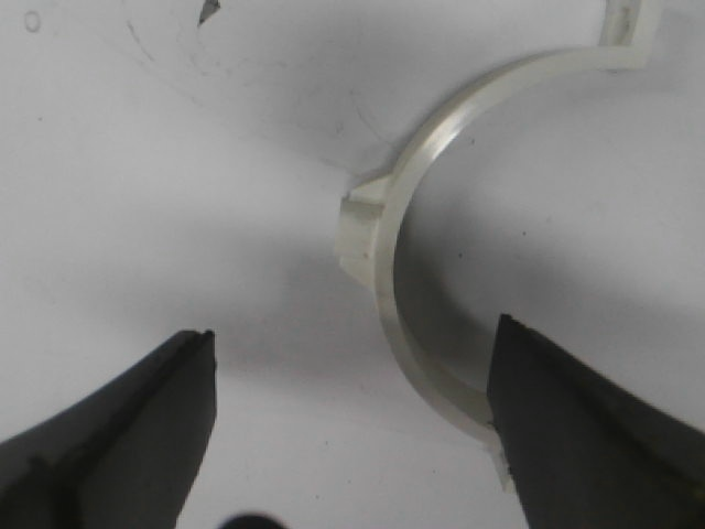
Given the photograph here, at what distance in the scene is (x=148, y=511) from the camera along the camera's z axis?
0.286ft

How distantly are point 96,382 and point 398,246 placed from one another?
11.6 centimetres

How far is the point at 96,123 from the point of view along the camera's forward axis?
16.7 cm

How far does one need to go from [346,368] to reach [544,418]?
9.9cm

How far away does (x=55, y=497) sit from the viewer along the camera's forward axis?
0.064 meters

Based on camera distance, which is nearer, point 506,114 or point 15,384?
point 506,114

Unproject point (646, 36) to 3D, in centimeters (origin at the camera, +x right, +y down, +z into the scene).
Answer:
(8.1, -5.6, 15.1)

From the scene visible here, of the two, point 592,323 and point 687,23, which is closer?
point 687,23

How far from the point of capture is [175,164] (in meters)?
0.170

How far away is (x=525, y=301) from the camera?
0.182m

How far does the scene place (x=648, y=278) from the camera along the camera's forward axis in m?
0.180

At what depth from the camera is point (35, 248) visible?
17.8cm

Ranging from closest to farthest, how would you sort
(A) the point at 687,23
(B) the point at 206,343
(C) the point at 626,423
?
(C) the point at 626,423, (B) the point at 206,343, (A) the point at 687,23

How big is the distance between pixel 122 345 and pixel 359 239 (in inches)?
3.52

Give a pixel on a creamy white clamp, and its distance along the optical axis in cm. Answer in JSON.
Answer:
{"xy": [386, 240], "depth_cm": 17.6}

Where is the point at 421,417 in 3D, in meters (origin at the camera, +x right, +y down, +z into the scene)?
(0.024, 0.063, 0.193)

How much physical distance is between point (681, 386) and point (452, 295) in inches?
3.43

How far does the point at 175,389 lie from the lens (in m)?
0.097
